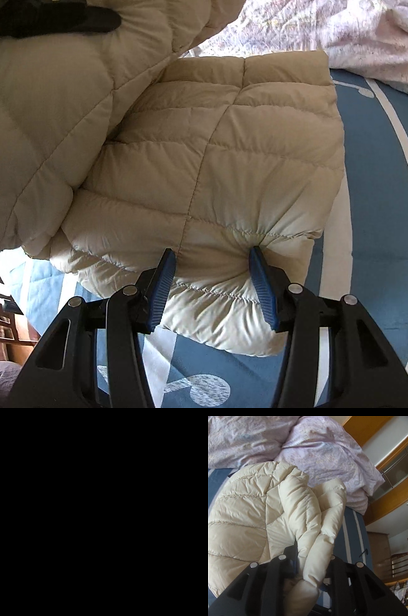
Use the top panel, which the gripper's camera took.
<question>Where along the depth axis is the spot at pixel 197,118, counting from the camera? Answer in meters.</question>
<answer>0.123 meters.</answer>
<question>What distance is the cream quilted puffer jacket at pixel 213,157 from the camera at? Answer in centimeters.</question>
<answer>11.2 centimeters.</answer>
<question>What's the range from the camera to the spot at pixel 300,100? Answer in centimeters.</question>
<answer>10.5 centimeters.</answer>
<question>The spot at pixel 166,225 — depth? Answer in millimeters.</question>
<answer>113 millimeters.</answer>
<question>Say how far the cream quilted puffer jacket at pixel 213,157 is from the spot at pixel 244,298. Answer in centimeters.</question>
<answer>8.3 centimeters.</answer>
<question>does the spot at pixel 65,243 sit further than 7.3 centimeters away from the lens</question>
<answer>Yes.</answer>
